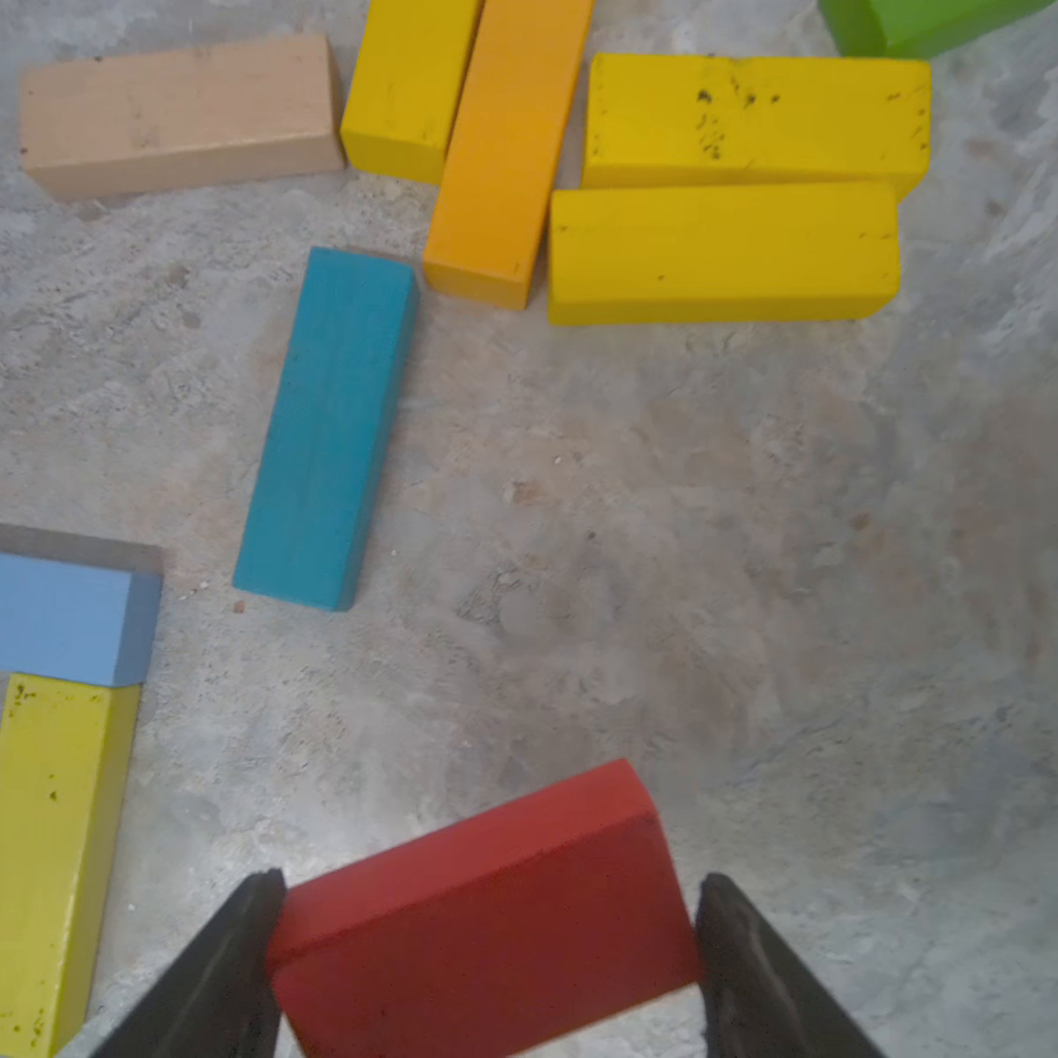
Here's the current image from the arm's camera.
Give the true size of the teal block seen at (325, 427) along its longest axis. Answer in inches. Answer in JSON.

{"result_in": 3.5}

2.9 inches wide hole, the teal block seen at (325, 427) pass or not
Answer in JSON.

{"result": true}

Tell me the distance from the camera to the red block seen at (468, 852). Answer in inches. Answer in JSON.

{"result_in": 3.5}

